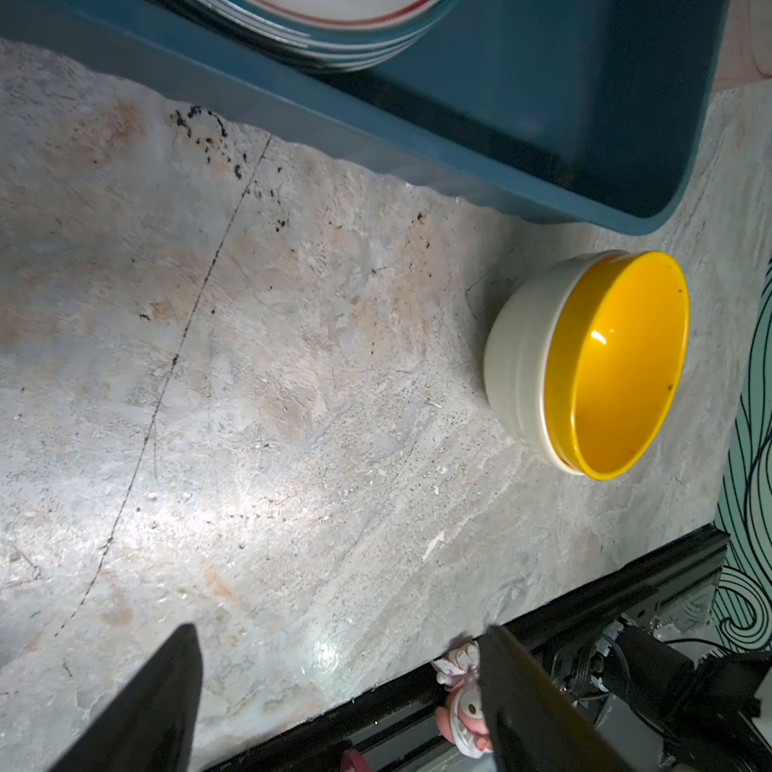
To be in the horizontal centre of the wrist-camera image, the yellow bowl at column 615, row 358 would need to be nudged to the left.
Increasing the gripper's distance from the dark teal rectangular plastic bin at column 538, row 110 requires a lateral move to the left.
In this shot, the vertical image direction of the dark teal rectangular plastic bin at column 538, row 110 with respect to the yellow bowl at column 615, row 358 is up.
